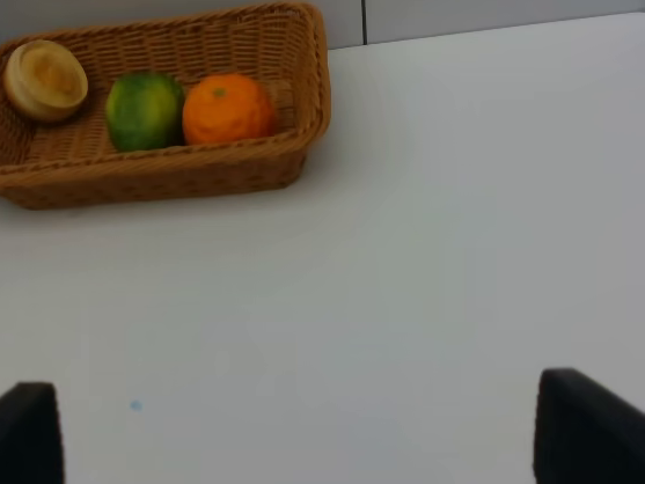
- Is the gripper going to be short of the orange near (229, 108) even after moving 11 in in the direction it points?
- Yep
